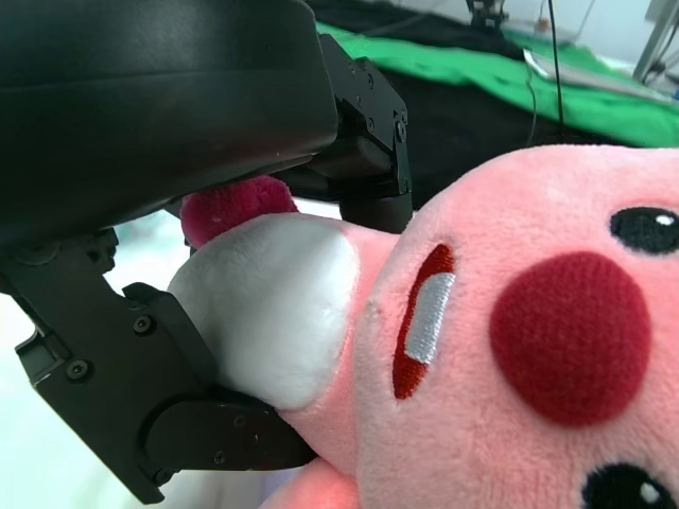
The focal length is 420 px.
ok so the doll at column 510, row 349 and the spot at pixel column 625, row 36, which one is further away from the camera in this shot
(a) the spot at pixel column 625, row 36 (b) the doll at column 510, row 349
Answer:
a
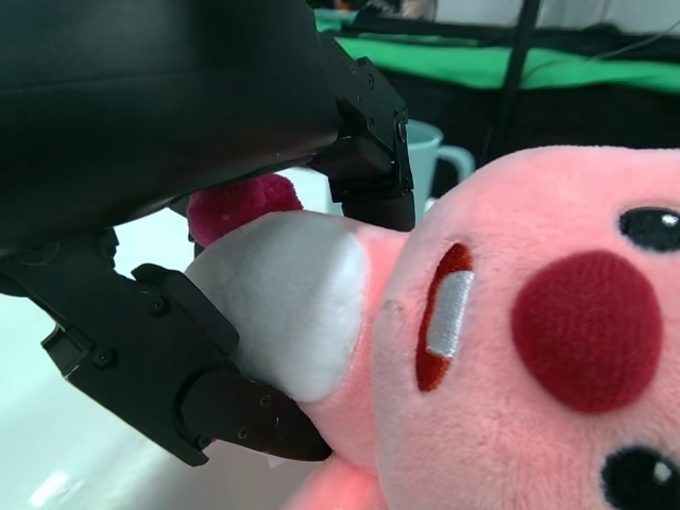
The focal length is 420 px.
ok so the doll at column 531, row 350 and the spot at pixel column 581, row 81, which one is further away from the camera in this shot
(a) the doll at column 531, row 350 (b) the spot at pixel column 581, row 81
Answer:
b
